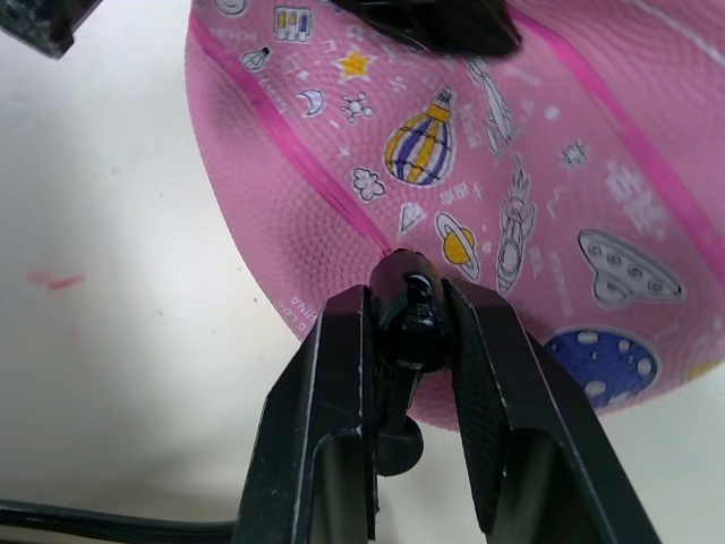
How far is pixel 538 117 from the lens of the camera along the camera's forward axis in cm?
10.6

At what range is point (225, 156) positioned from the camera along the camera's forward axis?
0.120m

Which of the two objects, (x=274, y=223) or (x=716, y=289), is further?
(x=274, y=223)

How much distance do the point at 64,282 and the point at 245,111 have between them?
0.136 meters

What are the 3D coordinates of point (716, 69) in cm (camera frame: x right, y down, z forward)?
(6.7, -3.7, 8.2)

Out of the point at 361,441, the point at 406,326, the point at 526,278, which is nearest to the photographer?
the point at 361,441

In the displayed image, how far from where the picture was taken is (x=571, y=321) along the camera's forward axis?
10.1 centimetres

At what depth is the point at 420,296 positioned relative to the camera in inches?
3.54

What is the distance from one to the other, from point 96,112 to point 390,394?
0.213 metres

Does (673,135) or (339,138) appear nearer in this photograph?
(673,135)

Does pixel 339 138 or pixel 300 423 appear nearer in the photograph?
pixel 300 423

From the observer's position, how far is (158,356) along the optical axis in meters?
0.191

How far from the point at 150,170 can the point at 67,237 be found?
0.157 feet

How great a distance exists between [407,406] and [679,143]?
77 millimetres

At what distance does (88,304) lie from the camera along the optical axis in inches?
7.59

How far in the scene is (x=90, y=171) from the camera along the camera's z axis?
209 millimetres

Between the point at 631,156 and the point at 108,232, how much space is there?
0.206 m

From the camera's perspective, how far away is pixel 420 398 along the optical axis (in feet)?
0.354

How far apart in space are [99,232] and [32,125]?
0.066 meters

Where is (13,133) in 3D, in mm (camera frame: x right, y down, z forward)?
(-168, -64, 209)

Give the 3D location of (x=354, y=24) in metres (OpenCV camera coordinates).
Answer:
(-0.002, -0.061, 0.111)

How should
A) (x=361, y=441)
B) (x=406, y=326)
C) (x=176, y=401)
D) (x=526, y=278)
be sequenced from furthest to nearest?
(x=176, y=401), (x=526, y=278), (x=406, y=326), (x=361, y=441)

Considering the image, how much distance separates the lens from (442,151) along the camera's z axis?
0.386ft
